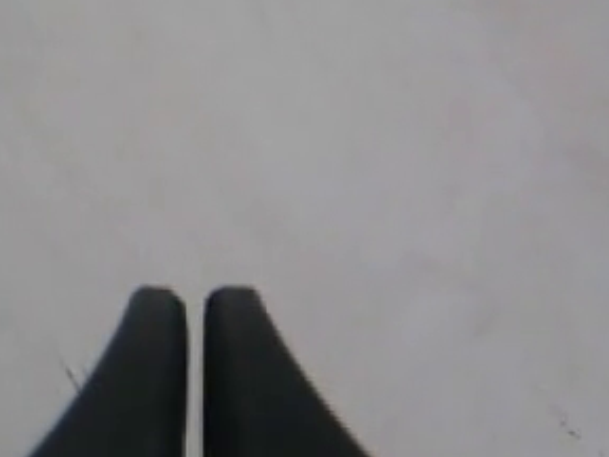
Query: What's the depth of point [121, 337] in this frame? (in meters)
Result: about 0.103 metres
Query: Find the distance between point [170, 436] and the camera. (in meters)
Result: about 0.087 metres
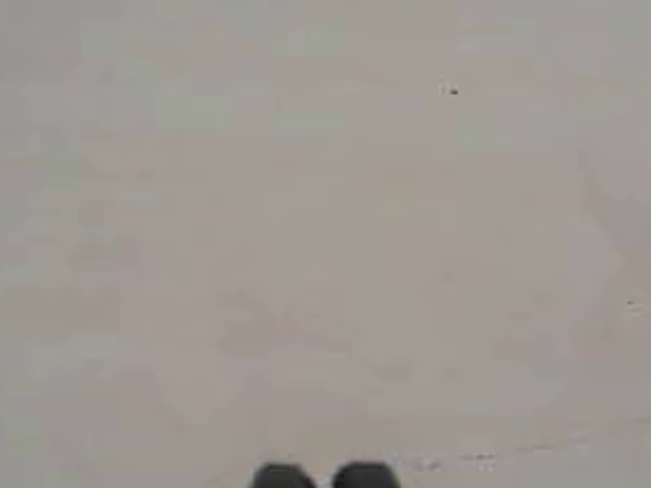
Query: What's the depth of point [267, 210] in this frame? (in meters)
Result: about 0.449 metres
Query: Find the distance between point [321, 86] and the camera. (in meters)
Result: about 0.527 metres
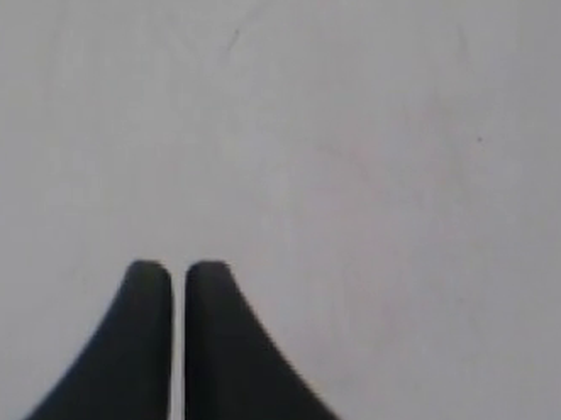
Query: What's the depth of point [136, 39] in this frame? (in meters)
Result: about 0.185 metres
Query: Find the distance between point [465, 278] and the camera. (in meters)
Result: about 0.241 metres
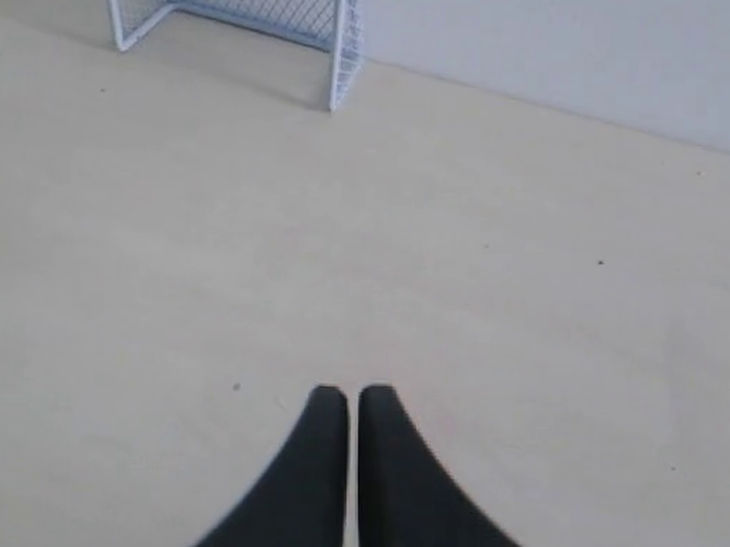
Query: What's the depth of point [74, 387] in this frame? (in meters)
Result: about 0.396 metres
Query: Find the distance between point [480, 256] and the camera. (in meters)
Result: about 0.492 metres
